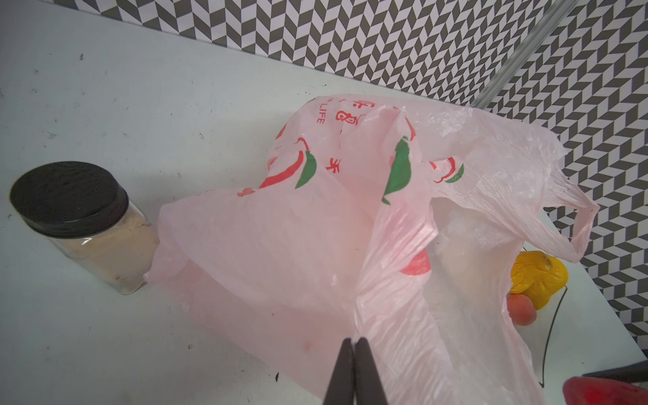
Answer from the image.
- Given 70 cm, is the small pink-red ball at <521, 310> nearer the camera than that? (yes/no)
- Yes
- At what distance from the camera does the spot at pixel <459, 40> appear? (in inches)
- About 21.8 in
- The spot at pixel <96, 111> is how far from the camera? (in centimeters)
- About 26.8 cm
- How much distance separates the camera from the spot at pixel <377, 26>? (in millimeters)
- About 478 mm
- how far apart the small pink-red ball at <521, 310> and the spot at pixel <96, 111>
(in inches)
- About 24.2 in
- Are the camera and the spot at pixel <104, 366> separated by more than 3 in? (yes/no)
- Yes
